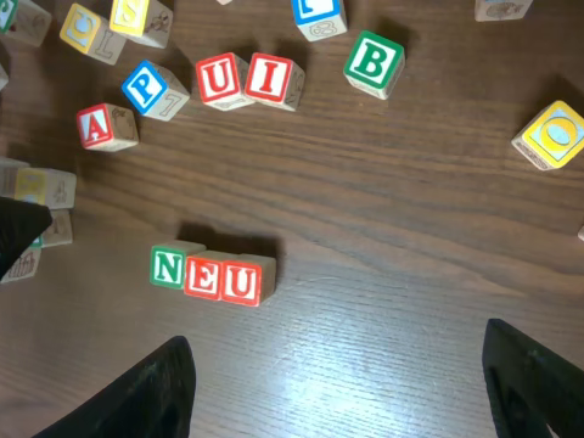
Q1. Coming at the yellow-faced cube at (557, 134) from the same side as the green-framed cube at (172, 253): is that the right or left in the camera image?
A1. Left.

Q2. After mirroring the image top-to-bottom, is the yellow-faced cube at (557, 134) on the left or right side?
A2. Right.

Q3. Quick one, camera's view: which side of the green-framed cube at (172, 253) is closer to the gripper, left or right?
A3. Right.

